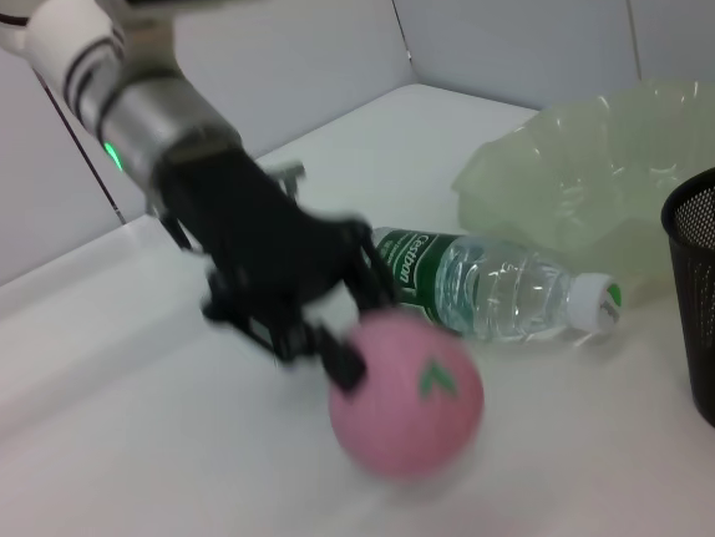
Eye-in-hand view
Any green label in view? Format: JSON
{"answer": true}
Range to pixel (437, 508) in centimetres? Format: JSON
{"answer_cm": 37.0}
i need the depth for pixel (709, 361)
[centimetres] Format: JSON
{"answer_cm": 33.5}
